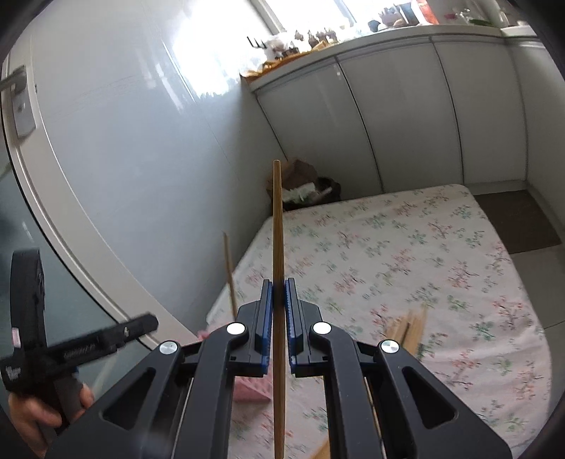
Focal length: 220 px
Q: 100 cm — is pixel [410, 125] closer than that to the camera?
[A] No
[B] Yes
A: B
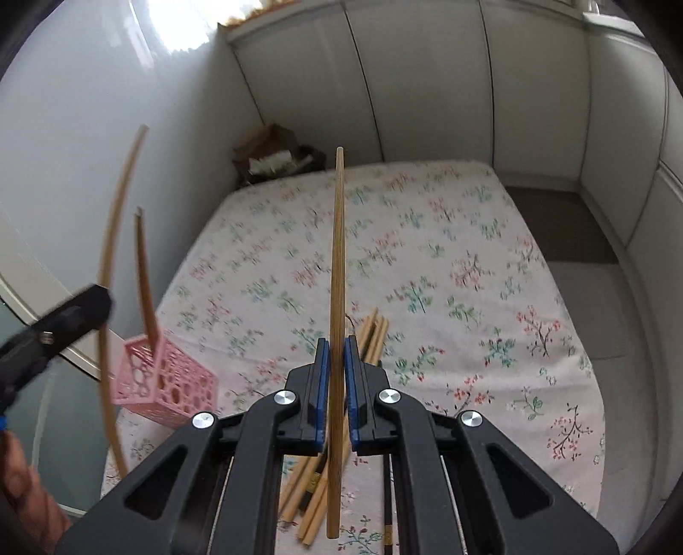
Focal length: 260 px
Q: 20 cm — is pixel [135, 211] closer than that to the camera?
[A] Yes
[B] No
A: B
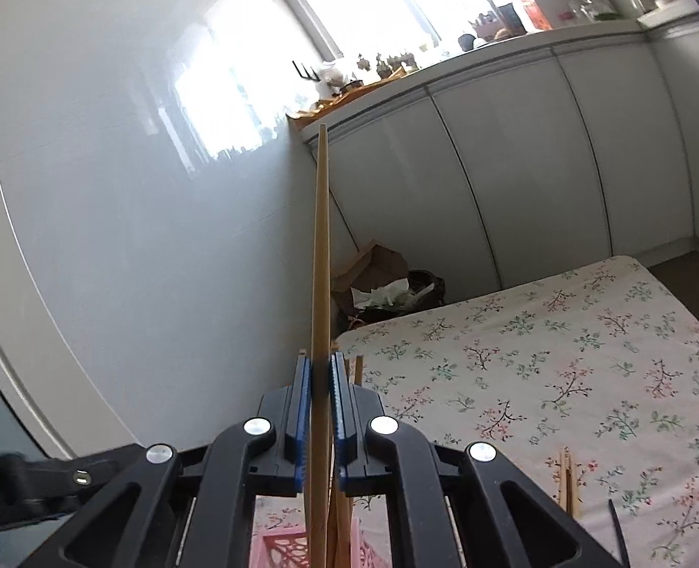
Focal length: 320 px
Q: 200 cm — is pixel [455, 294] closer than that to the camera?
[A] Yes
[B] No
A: A
